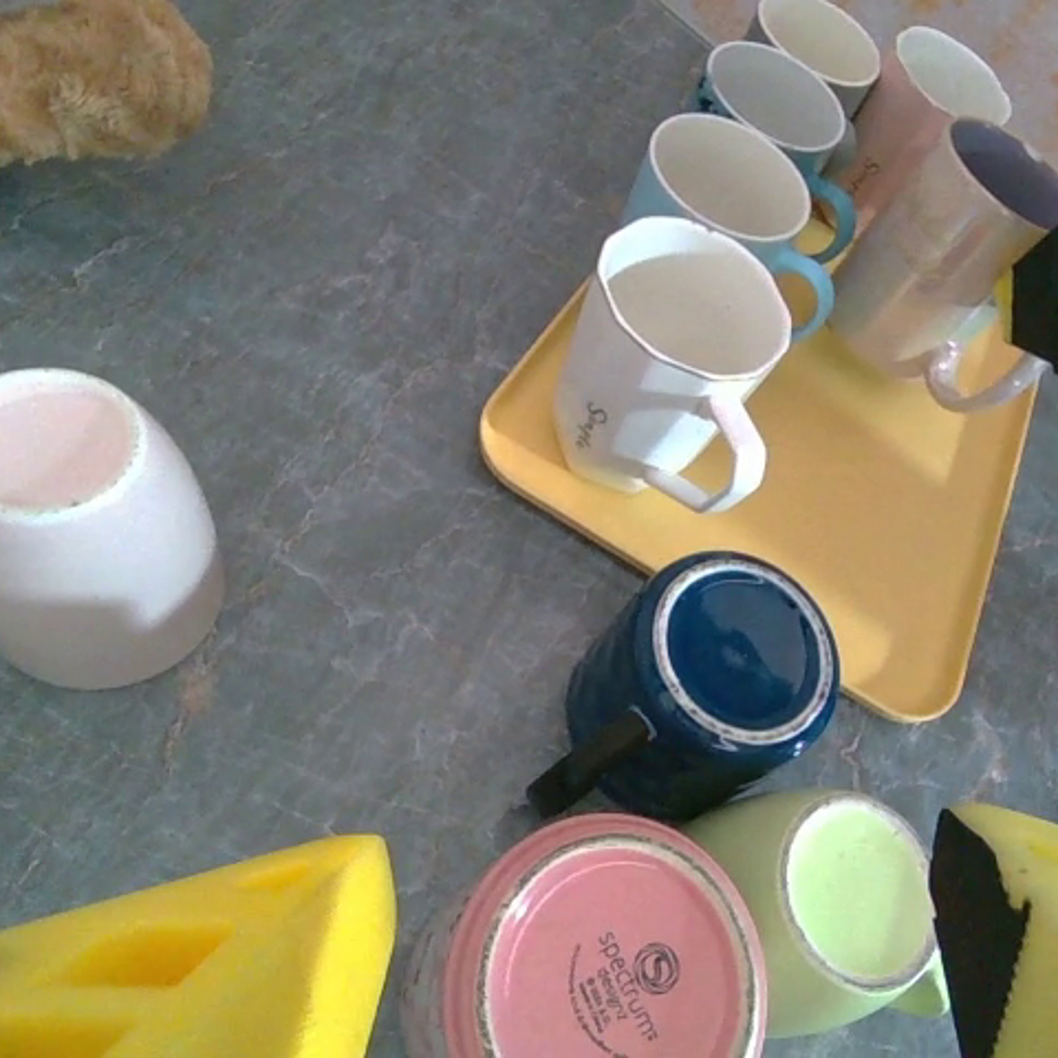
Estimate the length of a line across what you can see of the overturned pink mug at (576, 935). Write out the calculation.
Physical size ≈ 8.0 cm
Edge pixels: (455, 935), (757, 935)
Size in pixels = 757 - 455 = 302 px
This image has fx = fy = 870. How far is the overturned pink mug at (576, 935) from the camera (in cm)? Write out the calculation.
Depth = focal length * physical size / size in pixels = 870 * 8.0 / 302 = 23.0 cm
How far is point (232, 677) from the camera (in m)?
0.33
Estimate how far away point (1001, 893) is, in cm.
7.5
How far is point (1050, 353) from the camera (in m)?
0.36
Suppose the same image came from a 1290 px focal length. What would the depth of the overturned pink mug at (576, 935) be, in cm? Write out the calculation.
Depth = focal length * physical size / size in pixels = 1290 * 8.0 / 302 = 34.2 cm
